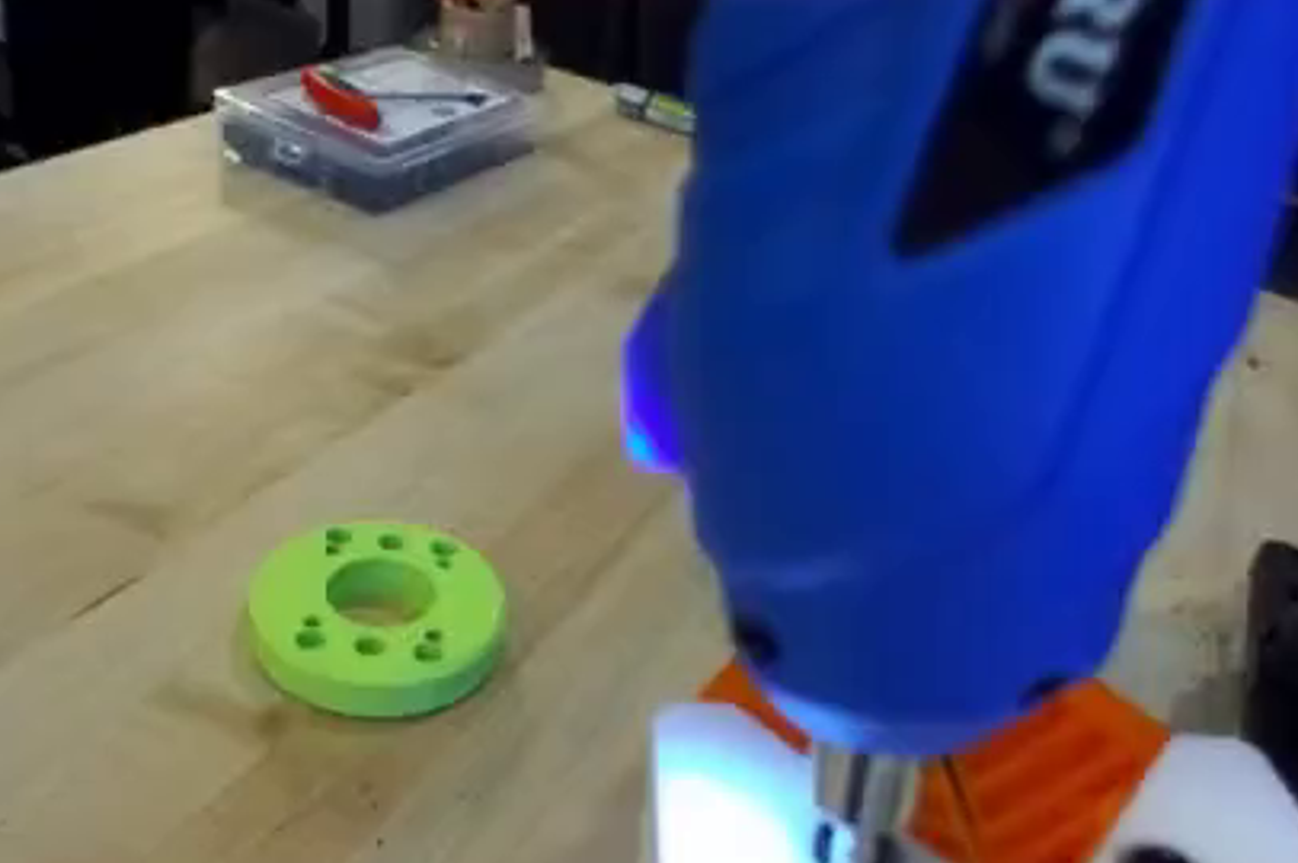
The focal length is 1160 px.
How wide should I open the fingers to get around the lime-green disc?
about 8.3cm
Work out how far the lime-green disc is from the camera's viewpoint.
about 41.5cm
